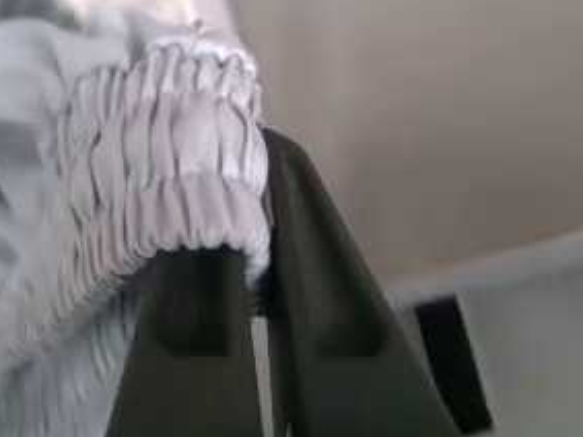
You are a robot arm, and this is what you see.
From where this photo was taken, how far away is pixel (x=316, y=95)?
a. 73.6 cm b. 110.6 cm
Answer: b
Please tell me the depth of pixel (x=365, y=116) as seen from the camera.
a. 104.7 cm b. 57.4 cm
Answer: a
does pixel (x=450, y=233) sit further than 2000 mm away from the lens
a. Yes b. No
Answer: b
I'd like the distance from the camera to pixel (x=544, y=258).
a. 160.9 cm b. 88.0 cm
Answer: b
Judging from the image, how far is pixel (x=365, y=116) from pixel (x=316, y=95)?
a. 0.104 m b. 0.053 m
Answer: a
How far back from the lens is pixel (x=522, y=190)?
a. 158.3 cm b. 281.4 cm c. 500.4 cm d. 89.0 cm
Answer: d
